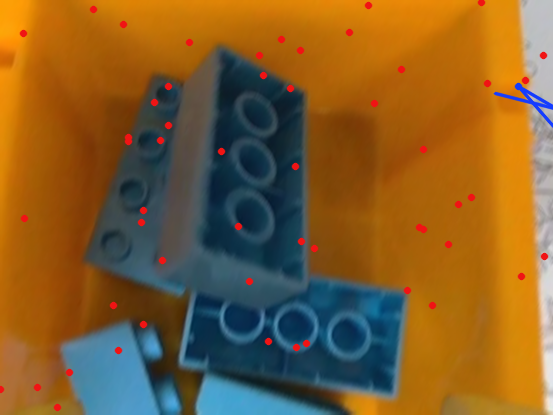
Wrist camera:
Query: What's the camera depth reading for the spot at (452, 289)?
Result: ~138 millimeters
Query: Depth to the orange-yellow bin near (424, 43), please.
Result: ~147 millimeters
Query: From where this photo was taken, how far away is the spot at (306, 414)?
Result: ~149 millimeters
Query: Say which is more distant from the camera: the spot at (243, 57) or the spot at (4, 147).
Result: The spot at (243, 57)
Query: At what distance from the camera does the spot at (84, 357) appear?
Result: ~143 millimeters
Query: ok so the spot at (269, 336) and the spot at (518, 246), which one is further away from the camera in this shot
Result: The spot at (269, 336)
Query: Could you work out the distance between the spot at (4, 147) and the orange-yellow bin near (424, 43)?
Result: ~105 millimeters
